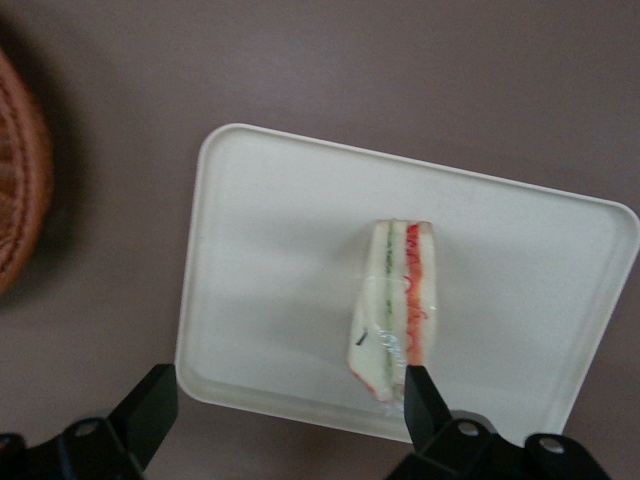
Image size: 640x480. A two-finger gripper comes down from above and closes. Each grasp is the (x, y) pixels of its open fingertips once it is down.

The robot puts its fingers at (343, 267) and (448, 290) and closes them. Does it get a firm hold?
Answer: Yes

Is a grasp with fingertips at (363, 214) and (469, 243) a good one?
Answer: No

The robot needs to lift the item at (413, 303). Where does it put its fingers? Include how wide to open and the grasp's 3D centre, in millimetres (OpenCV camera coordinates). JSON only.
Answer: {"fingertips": [[341, 302], [441, 318]], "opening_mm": 81, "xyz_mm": [54, 52, 307]}

